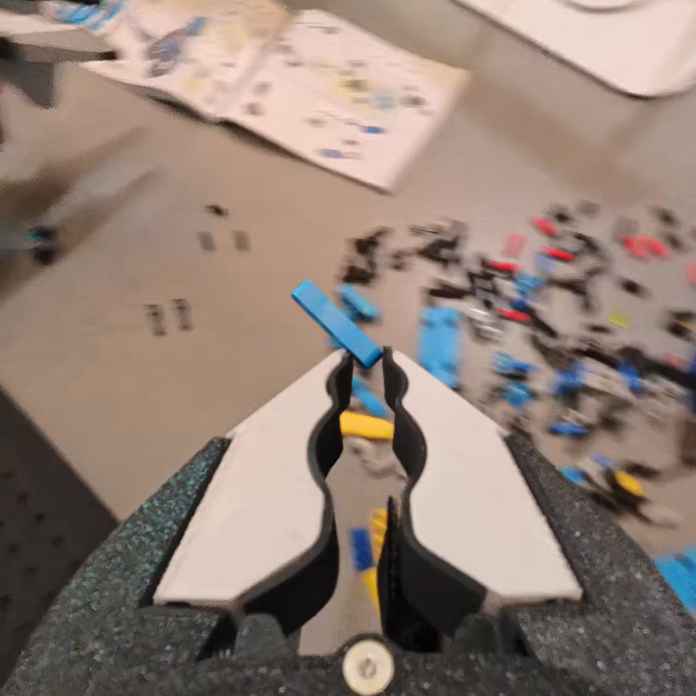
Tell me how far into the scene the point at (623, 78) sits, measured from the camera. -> The camera is 32.6cm from the point at (623, 78).
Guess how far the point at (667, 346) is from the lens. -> Around 24.7cm.
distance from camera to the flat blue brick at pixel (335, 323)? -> That's 15.2cm.
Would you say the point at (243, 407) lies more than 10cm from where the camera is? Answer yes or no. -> Yes.
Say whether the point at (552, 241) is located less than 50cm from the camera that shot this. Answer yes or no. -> Yes.
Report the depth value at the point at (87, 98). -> The camera is 46.5cm from the point at (87, 98).
